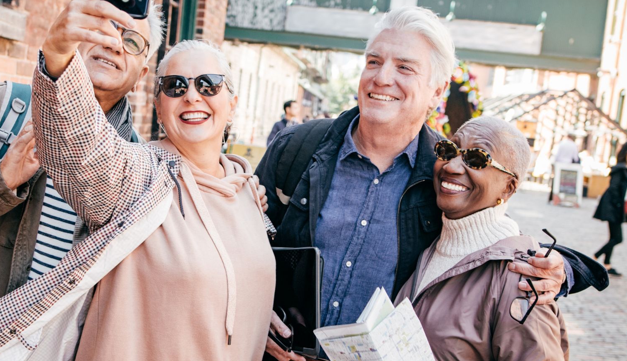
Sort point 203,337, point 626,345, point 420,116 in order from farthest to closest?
point 626,345, point 420,116, point 203,337

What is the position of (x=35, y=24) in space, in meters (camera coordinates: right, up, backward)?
(-1.63, 0.91, -4.11)

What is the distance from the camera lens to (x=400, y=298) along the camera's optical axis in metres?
2.29

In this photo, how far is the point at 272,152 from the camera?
2624 millimetres

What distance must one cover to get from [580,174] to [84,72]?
20071 mm

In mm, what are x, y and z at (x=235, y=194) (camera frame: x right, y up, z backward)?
(-219, -40, -1994)

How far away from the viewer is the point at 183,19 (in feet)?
26.2

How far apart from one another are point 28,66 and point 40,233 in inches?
96.7

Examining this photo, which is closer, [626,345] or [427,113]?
[427,113]

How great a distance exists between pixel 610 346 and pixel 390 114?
583 centimetres

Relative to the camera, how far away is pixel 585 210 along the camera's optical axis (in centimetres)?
1946

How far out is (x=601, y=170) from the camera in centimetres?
2430

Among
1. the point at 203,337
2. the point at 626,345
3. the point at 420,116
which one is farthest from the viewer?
the point at 626,345

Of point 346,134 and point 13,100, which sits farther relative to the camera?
point 346,134

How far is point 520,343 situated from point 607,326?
6.62 m

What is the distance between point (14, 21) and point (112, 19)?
99.6 inches

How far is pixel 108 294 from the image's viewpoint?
67.5 inches

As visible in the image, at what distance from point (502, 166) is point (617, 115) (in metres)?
27.9

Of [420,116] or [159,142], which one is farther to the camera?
[420,116]

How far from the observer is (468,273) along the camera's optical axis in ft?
6.87

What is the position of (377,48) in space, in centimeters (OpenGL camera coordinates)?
(21, 43, -235)

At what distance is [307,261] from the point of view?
2190 mm

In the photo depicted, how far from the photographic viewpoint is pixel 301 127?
8.63 ft
